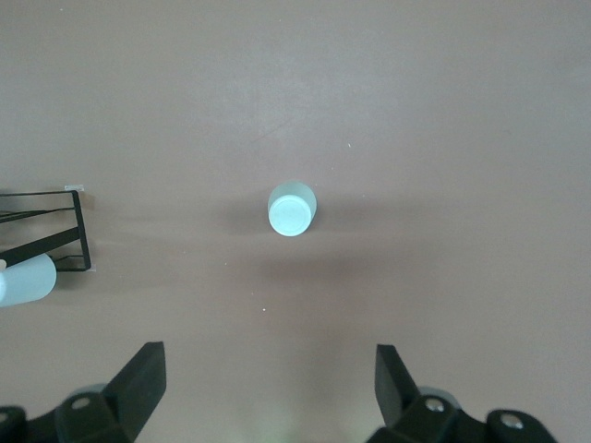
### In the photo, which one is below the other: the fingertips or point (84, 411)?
In the photo, point (84, 411) is below the fingertips.

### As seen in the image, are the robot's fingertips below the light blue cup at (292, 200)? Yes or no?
Yes.

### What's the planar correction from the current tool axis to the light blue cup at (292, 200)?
You'd move 0.3 in right and 2.1 in up.

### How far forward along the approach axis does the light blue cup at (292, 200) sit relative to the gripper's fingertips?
I'd say 12.2 in.

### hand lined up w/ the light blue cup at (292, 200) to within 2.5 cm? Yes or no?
No

